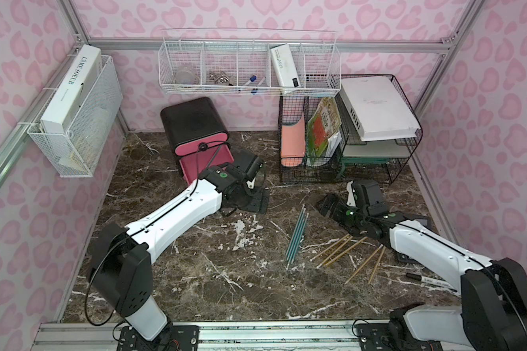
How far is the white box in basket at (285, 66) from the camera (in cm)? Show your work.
Physical size ≈ 13.6 cm
Edges: (278, 45), (292, 87)
Apparent size = √((292 - 278)² + (87 - 45)²) = 44 px
Focal length ≈ 300 px
Distance = focal length · physical size / apparent size = 300 · 13.6 / 44 = 92.7 cm
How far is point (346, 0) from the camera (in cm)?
88.7
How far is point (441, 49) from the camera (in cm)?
97.1
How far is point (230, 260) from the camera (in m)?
0.89
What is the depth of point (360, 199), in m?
0.72
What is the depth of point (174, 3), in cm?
89.3
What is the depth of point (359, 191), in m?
0.72
